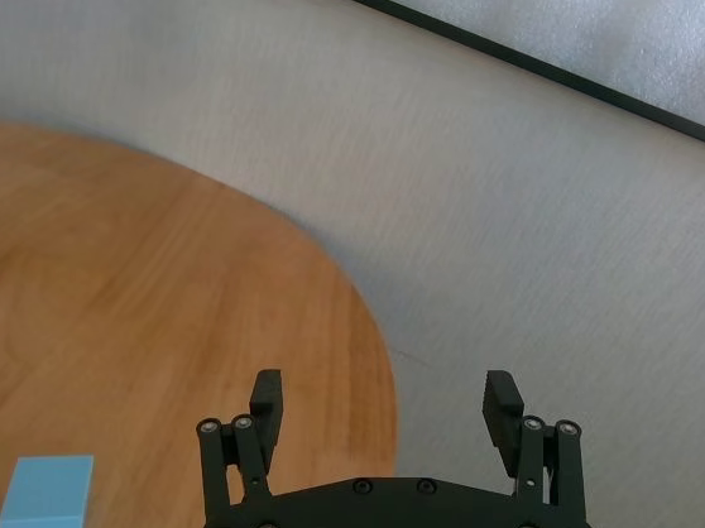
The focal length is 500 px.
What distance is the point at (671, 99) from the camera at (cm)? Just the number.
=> 42
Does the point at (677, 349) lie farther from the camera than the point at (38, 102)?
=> no
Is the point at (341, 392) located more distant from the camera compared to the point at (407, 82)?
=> no
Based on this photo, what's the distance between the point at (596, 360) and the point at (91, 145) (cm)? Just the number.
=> 62
